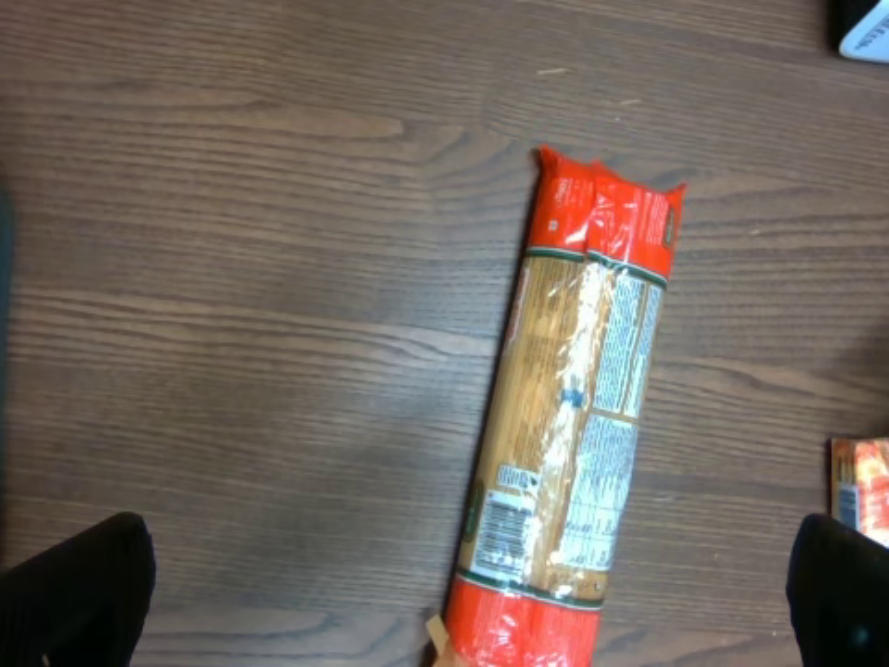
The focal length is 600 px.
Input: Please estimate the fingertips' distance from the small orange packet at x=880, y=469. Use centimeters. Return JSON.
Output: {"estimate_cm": 36.4}
